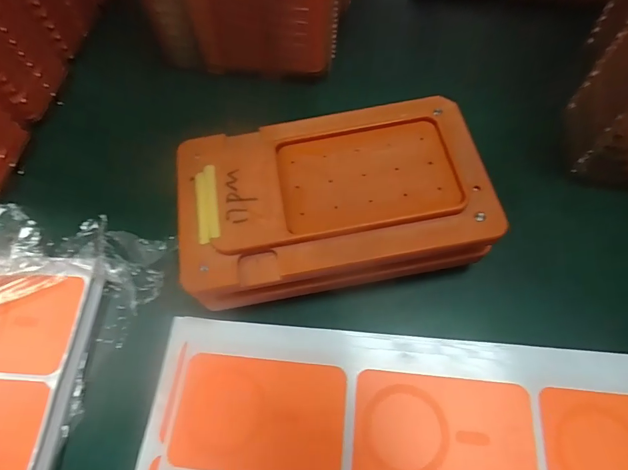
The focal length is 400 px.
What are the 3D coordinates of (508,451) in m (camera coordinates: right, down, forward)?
(0.119, 0.132, 0.242)

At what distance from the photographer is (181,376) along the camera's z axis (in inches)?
10.77

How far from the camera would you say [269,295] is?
269 millimetres

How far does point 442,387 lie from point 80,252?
0.909ft

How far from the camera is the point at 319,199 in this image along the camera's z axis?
25.1cm

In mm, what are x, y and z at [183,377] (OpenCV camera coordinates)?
(-90, 98, 273)

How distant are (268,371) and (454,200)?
0.167 m

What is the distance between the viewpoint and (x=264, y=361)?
0.275 metres

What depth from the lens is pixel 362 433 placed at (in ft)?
0.825

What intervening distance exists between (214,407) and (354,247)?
0.468 ft

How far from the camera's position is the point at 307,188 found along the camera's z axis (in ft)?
0.830

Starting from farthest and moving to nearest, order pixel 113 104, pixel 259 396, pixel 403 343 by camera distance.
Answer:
pixel 113 104, pixel 403 343, pixel 259 396

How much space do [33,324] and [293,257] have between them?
0.197 m

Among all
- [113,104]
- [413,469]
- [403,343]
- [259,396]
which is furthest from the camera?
[113,104]

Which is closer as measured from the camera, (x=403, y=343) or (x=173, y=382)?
(x=173, y=382)

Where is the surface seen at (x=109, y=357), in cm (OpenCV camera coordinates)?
(-14.4, 8.6, 27.9)

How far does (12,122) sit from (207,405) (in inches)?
11.55

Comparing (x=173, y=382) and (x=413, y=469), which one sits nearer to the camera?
(x=413, y=469)

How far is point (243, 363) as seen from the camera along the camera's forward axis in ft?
0.902

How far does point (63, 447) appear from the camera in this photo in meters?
0.258

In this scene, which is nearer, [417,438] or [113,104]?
[417,438]

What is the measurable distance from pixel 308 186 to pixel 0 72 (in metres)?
0.284

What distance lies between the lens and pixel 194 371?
0.894 feet
